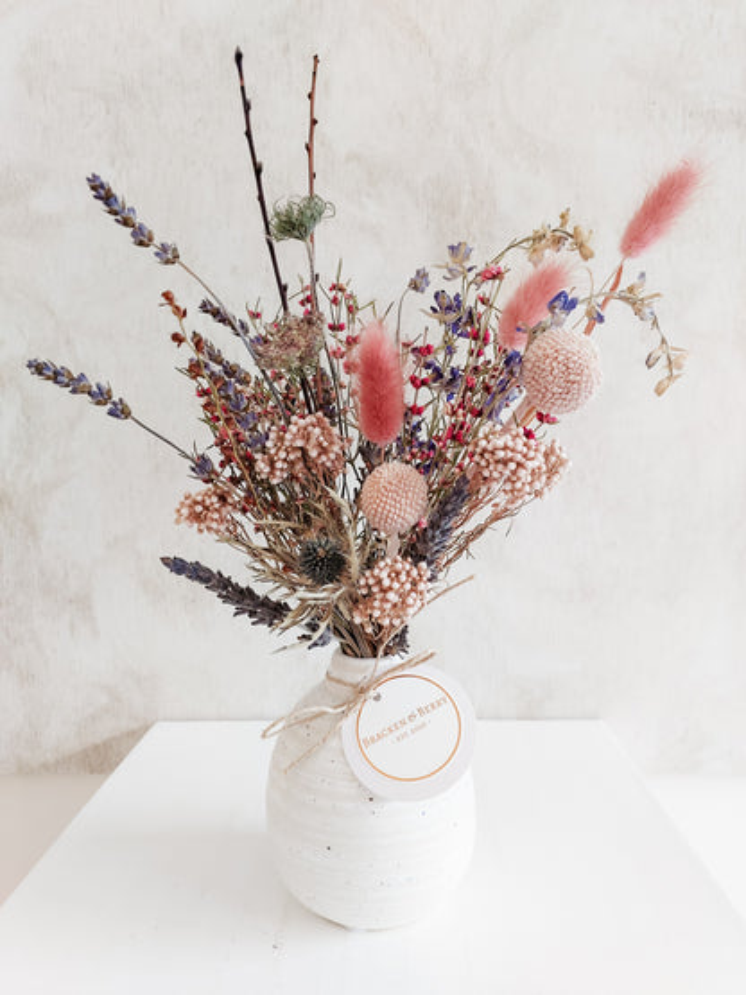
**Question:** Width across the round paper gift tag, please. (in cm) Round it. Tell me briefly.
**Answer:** Something like 6 cm.

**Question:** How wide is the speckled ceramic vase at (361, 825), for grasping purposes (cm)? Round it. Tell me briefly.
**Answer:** Close to 9 cm.

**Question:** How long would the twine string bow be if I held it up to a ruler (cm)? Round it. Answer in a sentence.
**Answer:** My estimate is 8 cm.

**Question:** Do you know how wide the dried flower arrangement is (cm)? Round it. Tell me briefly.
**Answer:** Just about 27 cm.

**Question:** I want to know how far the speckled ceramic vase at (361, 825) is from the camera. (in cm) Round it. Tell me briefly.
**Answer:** Around 50 cm.

